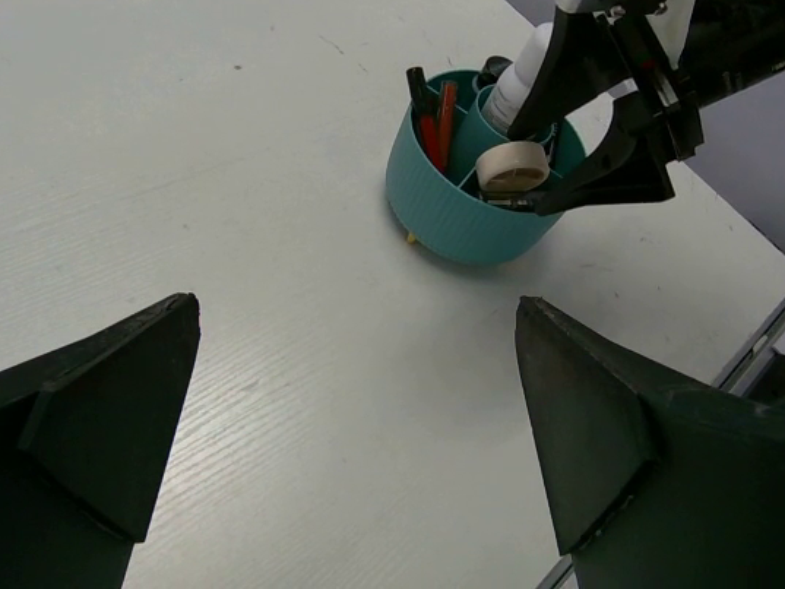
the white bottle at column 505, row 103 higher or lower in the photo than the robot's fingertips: higher
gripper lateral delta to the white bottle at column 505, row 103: right: 0.093 m
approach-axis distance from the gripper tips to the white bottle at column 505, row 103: 0.243 m
